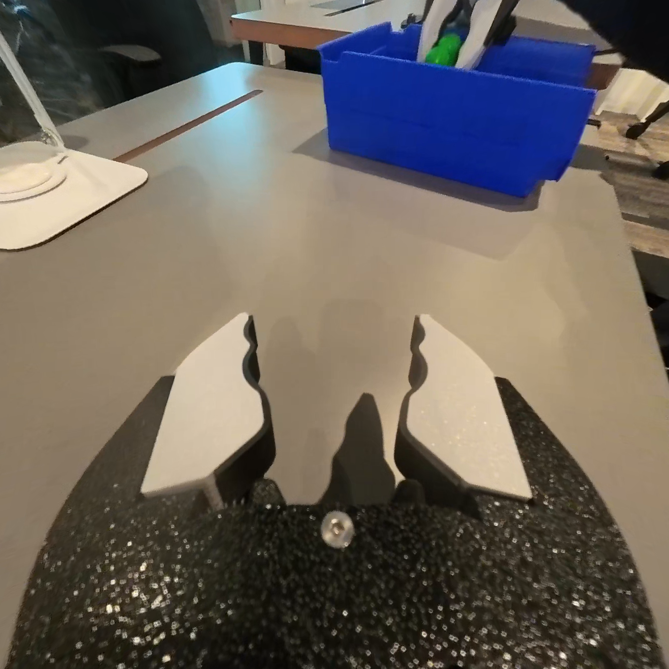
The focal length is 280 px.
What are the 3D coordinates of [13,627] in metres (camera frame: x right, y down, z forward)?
(-0.136, 0.124, 0.119)

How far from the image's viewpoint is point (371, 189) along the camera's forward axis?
33.8 cm

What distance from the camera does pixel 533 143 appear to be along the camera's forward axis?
28.5 centimetres

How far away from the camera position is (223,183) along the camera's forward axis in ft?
1.108

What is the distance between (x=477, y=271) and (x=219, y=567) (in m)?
0.276

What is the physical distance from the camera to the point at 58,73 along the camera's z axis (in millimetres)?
2299

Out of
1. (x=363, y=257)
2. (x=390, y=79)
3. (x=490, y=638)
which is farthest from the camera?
(x=390, y=79)

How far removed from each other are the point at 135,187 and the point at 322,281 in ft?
0.853

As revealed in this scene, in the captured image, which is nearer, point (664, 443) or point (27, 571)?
point (27, 571)

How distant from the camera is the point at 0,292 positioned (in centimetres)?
22.7

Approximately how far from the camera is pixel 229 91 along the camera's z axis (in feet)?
1.757

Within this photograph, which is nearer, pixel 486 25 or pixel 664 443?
pixel 664 443

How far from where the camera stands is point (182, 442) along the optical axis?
2.69 inches

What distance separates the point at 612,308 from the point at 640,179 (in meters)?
2.552

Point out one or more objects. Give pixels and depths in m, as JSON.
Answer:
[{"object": "blue bin", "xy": [452, 119], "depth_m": 0.303}, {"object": "bare grey table", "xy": [253, 253], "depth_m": 0.264}, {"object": "green block", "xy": [443, 50], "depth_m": 0.326}, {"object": "brown groove", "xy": [191, 125], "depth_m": 0.435}]

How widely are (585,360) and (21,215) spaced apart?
52.2 centimetres

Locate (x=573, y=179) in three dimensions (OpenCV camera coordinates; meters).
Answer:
(0.309, -0.200, 0.362)

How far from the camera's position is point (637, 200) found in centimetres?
166.1
